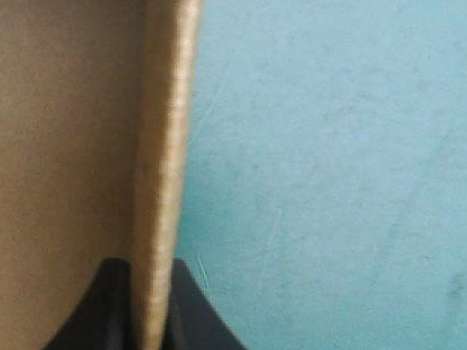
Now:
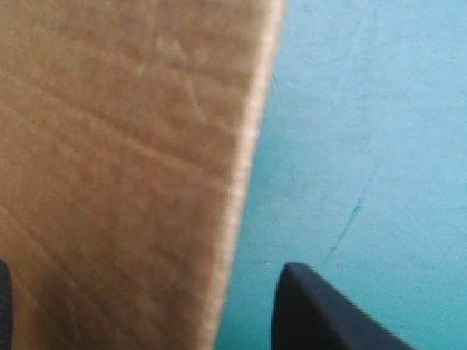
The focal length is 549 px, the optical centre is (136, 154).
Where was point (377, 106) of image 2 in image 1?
[295, 293]
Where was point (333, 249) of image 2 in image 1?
out of view
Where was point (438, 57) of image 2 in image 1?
[341, 250]
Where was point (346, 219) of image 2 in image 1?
out of view
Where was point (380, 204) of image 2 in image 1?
out of view
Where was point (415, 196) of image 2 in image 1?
out of view
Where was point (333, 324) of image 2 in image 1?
on the gripper
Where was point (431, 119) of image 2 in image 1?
[343, 303]
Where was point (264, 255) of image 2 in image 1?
out of view
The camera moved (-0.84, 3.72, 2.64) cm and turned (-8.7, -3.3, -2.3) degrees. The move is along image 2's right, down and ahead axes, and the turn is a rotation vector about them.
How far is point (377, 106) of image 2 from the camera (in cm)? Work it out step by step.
Match in image 1: (295, 293)
Lens distortion: small
With the camera's turn undone = (295, 293) rotated by (8.7, 3.3, 2.3) degrees = (321, 215)
Parallax in y = 215 - 106 = 109 px
Pixels from centre = 215 - 154 = 61 px
Depth = (focal length * move down - pixels from centre * move ahead) / parallax = (549 * 3.72 - 61 * 2.64) / 109 = (2042.28 - 161.04) / 109 = 1881.24 / 109 = 17.3 cm
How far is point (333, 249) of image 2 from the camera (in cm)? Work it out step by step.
Match in image 1: out of view, so can't triangulate
Depth by eye: about 18.7 cm
